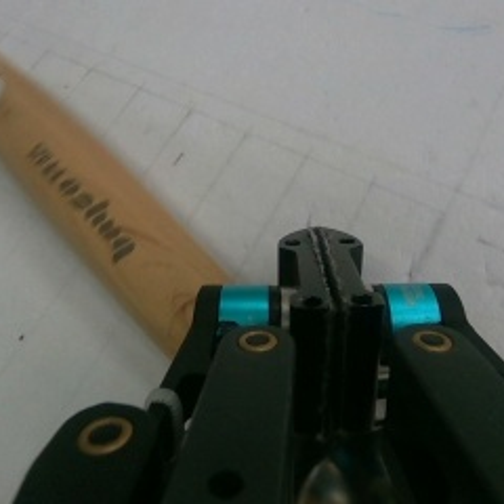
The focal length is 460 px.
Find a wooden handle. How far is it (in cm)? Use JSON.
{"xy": [152, 265], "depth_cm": 9.7}
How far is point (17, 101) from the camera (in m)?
0.137
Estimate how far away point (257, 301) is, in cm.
8.2
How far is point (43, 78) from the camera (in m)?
0.148
